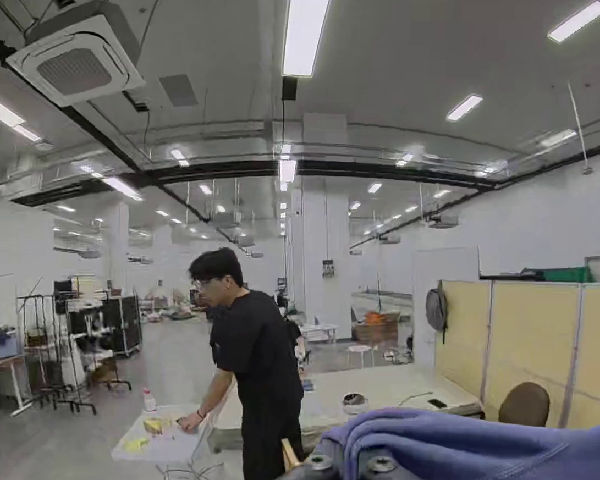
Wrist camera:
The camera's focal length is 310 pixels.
The point at column 417, row 93 sits 19 feet from the camera.
Seen from the camera, the point at column 161, row 302 lies at a depth of 24 feet.
In this image, the depth of the point at column 177, row 289 is roughly 24 feet.
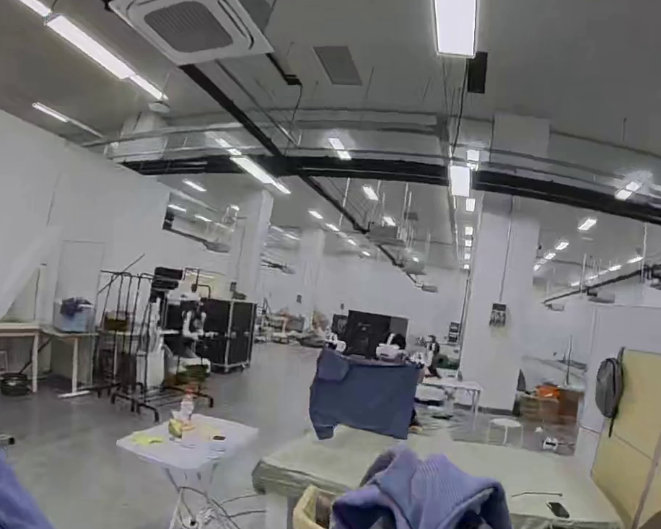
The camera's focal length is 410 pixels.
The point at column 364, row 147 sits 22 feet from the camera.
Seen from the camera, the point at column 564, row 470 lies at a depth of 7 feet.
In this image, the depth of the point at column 137, row 115 is roughly 27 feet.
